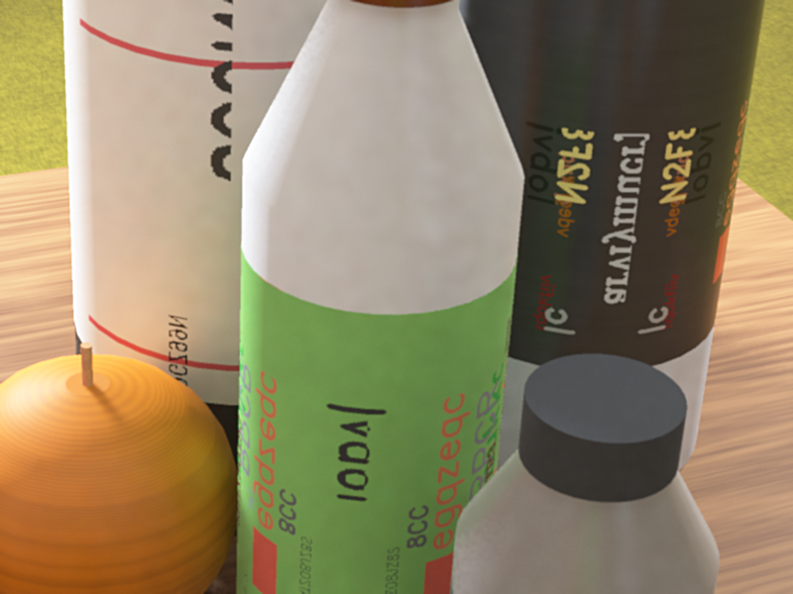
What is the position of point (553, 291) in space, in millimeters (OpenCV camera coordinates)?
(39, -1, 492)

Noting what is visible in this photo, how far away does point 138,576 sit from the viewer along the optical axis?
43.1 cm

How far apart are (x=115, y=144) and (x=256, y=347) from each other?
74 millimetres

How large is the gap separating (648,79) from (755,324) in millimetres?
165

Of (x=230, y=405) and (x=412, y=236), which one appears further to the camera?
(x=230, y=405)

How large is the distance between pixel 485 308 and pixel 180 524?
0.09 metres

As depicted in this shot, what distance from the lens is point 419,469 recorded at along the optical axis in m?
0.41

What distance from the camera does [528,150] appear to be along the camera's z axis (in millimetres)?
477

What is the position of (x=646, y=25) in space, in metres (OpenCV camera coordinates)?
(0.058, -0.063, 0.455)

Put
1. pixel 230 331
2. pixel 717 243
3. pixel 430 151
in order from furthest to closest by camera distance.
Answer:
pixel 717 243 > pixel 230 331 > pixel 430 151

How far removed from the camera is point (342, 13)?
1.247ft

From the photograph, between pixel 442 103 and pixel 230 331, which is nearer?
pixel 442 103

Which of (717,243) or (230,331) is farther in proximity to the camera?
(717,243)

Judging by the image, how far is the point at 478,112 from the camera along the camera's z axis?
1.275 ft

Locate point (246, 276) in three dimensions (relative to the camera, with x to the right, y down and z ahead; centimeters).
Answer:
(-3.1, -0.4, 40.8)

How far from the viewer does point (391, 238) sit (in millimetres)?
382

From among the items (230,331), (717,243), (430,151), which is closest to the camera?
(430,151)

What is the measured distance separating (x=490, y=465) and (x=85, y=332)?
0.12m

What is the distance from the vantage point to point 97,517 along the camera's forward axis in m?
0.42

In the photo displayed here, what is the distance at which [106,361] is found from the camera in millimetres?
454

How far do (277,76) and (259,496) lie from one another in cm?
9.3

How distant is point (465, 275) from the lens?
1.287 feet

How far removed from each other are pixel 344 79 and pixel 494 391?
79 millimetres
